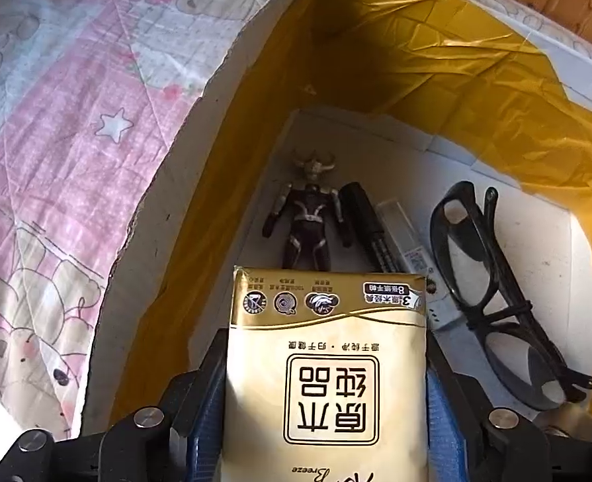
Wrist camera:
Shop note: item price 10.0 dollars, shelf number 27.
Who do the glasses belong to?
The photo can't tell me who owns the glasses.
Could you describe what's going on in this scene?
A gripper is holding a gold and cream packet with Chinese writing over an open white box edged with shiny yellow-brown tape. Inside the box are a small horned action figure, a black pen and a pair of black-framed glasses, among other things. A pink patterned fabric lies to the left of the box.
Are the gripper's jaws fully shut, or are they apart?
They are apart, with a packet held between them.
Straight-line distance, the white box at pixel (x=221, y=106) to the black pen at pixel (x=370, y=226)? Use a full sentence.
The 3D distance between the white box at pixel (x=221, y=106) and the black pen at pixel (x=370, y=226) comes to 4.6 inches.
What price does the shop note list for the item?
The note lists a price of 10.0 dollars.
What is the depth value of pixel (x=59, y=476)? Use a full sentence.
The z-distance from the camera to pixel (x=59, y=476) is 2.5 inches.
